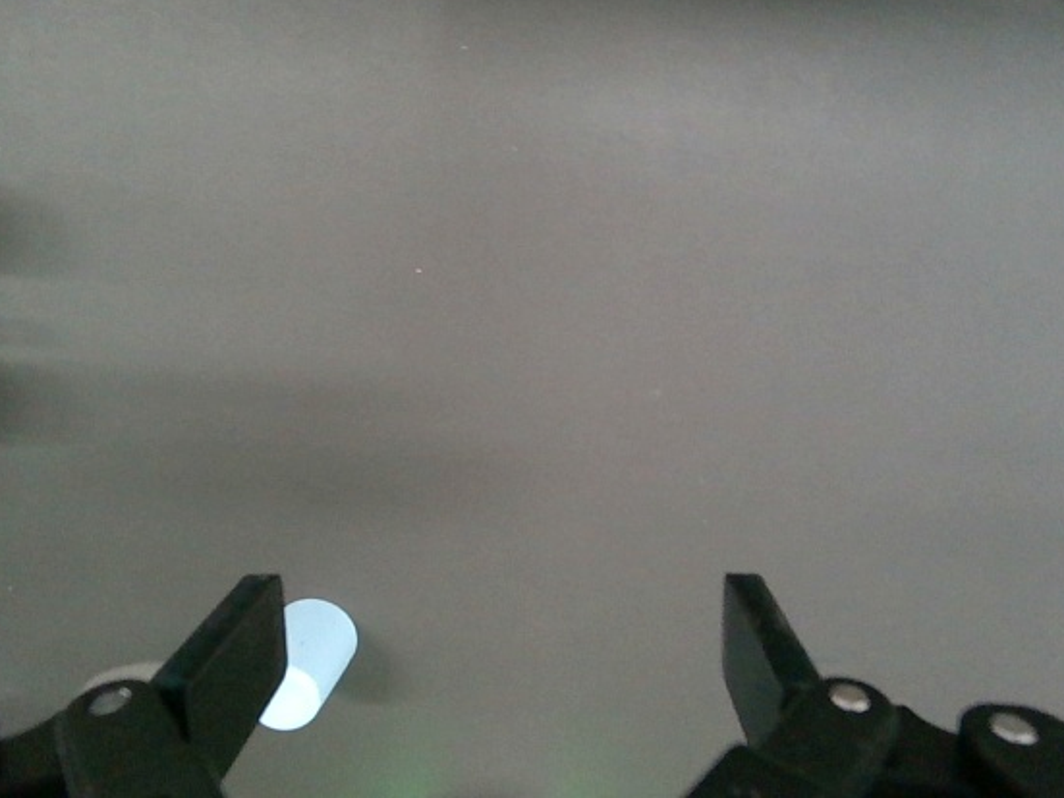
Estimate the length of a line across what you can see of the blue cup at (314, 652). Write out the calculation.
Physical size: about 10.5 cm
Endpoints: (298, 730), (326, 601)
Size in pixels = sqrt((326 - 298)^2 + (730 - 601)^2) = 132 px
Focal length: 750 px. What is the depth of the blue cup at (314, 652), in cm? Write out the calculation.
Depth = focal length * physical size / size in pixels = 750 * 10.5 / 132 = 59.7 cm
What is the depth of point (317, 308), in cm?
59.9
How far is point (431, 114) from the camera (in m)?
0.569
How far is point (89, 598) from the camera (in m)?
0.648
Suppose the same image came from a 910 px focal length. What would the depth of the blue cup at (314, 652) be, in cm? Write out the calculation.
Depth = focal length * physical size / size in pixels = 910 * 10.5 / 132 = 72.4 cm
